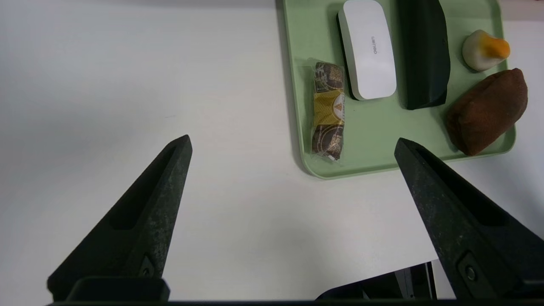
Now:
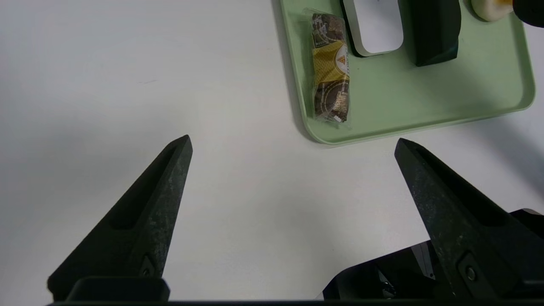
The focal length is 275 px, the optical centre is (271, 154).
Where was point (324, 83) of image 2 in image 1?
[321, 125]
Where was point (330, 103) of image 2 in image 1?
[325, 144]
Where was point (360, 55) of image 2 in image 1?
[357, 99]
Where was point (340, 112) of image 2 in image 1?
[334, 152]
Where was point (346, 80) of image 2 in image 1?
[341, 125]
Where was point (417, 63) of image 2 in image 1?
[408, 107]
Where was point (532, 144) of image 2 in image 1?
[510, 185]
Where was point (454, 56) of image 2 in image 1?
[443, 102]
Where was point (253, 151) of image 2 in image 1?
[255, 181]
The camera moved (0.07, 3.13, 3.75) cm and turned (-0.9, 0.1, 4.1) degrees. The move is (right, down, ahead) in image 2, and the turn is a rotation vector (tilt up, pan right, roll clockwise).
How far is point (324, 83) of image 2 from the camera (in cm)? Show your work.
In image 1: (321, 125)
Lens distortion: small
Corrected for the turn = (321, 125) rotated by (0.9, -0.1, -4.1) degrees = (318, 117)
Parallax in y = 117 - 83 = 34 px
Pixels from centre = 117 - 154 = -37 px
Depth = (focal length × move down - pixels from centre × move ahead) / parallax = (275 × 3.13 - (-37) × 3.75) / 34 = (860.75 - (-138.75)) / 34 = 999.5 / 34 = 29.4 cm
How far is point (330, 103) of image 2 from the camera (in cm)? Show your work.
In image 1: (325, 144)
Lens distortion: small
Corrected for the turn = (325, 144) rotated by (0.9, -0.1, -4.1) degrees = (324, 136)
Parallax in y = 136 - 103 = 33 px
Pixels from centre = 136 - 154 = -18 px
Depth = (focal length × move down - pixels from centre × move ahead) / parallax = (275 × 3.13 - (-18) × 3.75) / 33 = (860.75 - (-67.5)) / 33 = 928.25 / 33 = 28.1 cm
